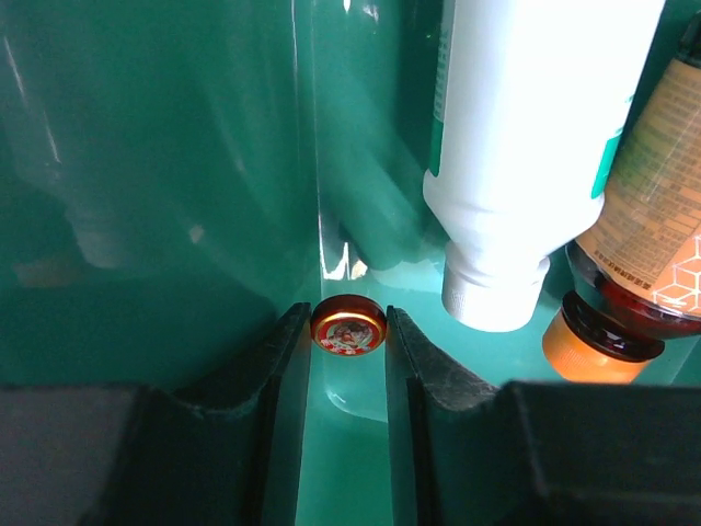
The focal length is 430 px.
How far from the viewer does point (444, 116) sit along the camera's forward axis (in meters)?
0.100

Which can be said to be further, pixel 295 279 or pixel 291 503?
pixel 295 279

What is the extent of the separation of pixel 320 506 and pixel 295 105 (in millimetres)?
164

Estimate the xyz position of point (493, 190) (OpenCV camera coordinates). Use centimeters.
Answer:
(3.3, -1.7, 9.8)

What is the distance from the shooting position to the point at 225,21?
0.091m

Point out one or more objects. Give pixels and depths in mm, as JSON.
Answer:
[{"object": "small red tin", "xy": [347, 328], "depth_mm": 140}]

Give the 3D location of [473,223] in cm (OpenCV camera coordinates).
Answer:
(3.0, -1.0, 10.4)

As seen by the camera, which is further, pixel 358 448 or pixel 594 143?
pixel 358 448

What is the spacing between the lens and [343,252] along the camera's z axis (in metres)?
0.169

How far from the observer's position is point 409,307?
0.176 meters

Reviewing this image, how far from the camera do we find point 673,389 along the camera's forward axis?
1.35 inches

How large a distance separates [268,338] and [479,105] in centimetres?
7.3

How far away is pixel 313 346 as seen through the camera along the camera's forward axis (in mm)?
190

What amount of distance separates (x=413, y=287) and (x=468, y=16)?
10.3 centimetres

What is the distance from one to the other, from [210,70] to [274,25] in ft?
0.112

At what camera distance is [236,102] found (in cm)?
10.0

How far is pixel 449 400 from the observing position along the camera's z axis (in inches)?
2.74

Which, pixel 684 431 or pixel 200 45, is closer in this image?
pixel 684 431
